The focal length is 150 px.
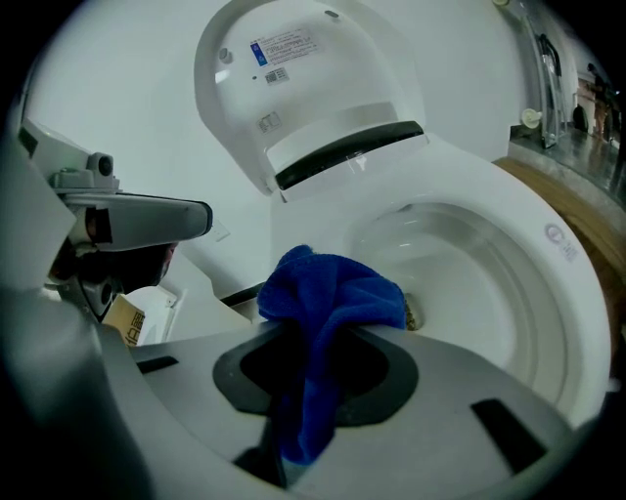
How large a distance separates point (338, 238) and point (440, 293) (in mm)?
280

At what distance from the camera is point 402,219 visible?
295 mm

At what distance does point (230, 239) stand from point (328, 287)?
0.600 m

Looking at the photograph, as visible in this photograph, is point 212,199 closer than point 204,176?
No

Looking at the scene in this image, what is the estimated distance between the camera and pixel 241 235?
56.9cm

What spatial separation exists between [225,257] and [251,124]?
0.562m

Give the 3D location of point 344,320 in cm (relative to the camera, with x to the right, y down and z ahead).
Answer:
(1.8, 4.9, 8.8)

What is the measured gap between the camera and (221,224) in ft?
1.704

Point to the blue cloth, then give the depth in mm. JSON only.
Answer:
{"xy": [331, 292], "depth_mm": 99}

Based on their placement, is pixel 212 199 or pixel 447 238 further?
pixel 212 199

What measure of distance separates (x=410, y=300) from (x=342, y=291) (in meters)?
0.338

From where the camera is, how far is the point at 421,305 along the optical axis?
0.985ft

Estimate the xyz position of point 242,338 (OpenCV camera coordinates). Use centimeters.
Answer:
(-3.9, 4.9, 6.5)

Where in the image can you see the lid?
(292, 78)

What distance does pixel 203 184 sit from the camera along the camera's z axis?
41.2 cm

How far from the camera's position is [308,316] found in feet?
0.310

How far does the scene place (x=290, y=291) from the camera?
0.104 m

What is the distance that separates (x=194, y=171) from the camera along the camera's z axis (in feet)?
1.196

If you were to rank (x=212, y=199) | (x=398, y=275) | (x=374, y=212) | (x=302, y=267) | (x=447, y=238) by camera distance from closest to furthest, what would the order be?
(x=302, y=267)
(x=374, y=212)
(x=447, y=238)
(x=398, y=275)
(x=212, y=199)

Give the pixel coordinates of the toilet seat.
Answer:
(576, 321)
